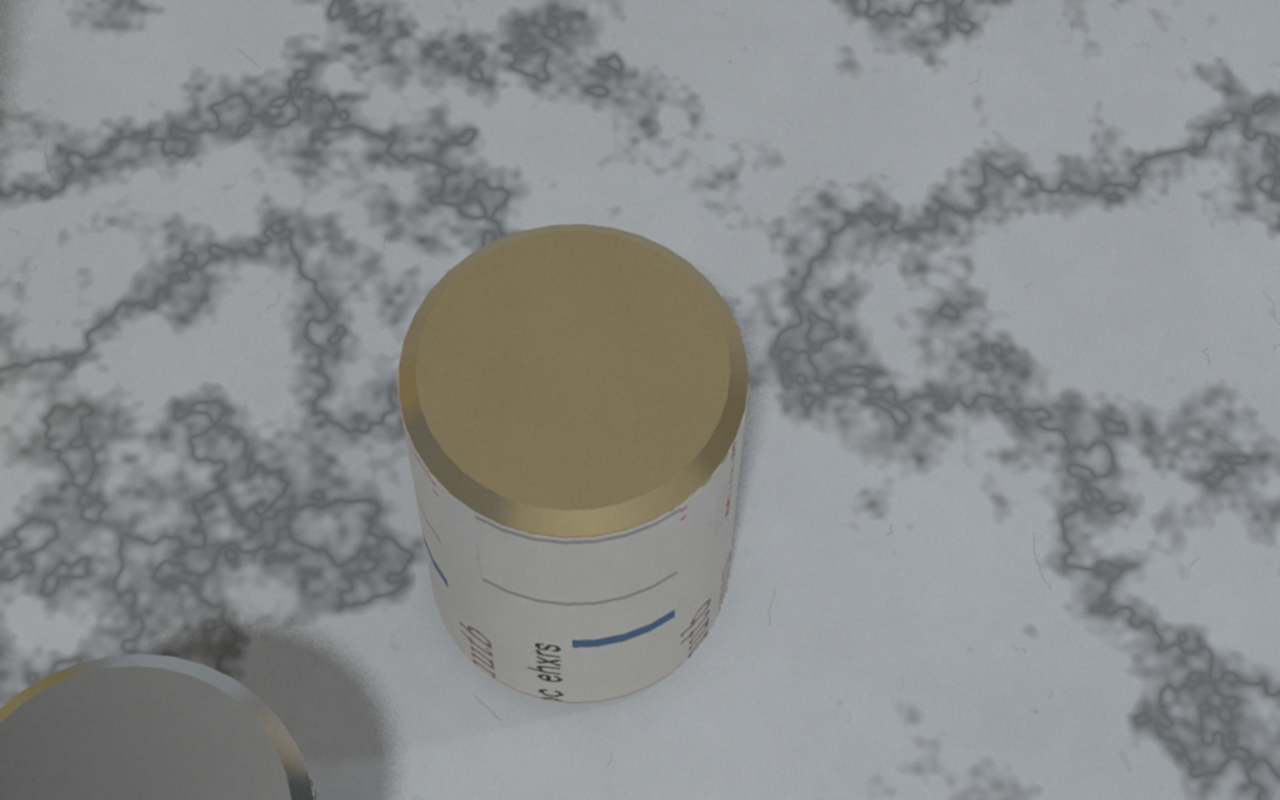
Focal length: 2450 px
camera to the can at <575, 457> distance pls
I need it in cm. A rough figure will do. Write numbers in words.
Fifty centimetres
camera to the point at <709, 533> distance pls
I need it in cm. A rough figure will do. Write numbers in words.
Fifty-four centimetres
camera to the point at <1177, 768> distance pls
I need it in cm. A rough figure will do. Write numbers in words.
Fifty-nine centimetres
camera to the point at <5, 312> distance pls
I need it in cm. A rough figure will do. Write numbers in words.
Sixty-four centimetres
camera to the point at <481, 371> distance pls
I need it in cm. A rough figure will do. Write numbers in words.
Fifty-one centimetres
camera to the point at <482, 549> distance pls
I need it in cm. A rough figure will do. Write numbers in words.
Fifty-two centimetres
